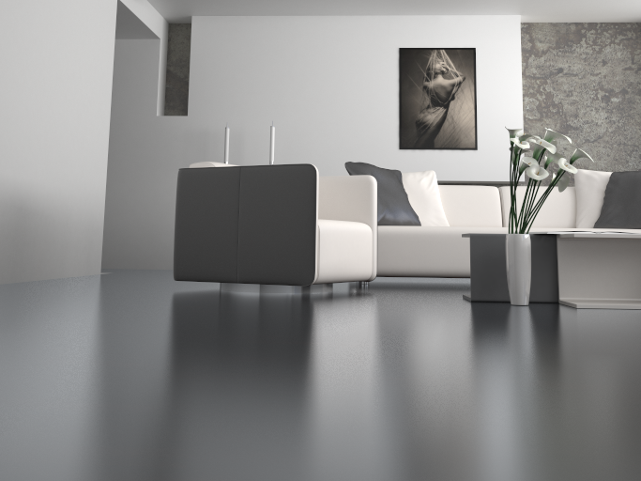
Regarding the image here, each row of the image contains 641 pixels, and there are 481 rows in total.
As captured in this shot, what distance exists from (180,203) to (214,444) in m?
3.58

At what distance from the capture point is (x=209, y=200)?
450 cm

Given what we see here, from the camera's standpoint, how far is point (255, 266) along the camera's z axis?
435 centimetres

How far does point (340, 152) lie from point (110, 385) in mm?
6545

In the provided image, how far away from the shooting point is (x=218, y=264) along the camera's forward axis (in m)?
4.47

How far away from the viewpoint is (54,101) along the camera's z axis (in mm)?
5513

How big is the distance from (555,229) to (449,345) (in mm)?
3482

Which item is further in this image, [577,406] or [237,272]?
[237,272]

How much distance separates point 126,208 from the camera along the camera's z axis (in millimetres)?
8089

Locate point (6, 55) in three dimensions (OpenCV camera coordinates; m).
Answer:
(-1.84, -1.07, 4.74)

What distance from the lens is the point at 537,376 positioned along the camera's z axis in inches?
66.9

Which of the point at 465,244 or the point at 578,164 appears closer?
the point at 465,244

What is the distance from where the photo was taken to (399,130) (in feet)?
26.0

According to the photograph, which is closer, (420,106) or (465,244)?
(465,244)

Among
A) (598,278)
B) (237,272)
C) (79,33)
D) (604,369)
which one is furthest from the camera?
(79,33)

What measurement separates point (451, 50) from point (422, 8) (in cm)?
51

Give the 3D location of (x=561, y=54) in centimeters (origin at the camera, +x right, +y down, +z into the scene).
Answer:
(242, -185, 809)

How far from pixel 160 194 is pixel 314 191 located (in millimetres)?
4162

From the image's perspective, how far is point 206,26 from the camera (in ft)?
26.4

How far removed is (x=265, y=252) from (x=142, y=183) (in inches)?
160

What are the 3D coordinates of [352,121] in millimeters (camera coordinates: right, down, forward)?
(310, -1142, 7943)

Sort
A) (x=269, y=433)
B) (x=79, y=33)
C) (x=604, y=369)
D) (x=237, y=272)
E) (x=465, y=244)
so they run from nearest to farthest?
(x=269, y=433)
(x=604, y=369)
(x=237, y=272)
(x=465, y=244)
(x=79, y=33)

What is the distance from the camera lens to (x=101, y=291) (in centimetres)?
433
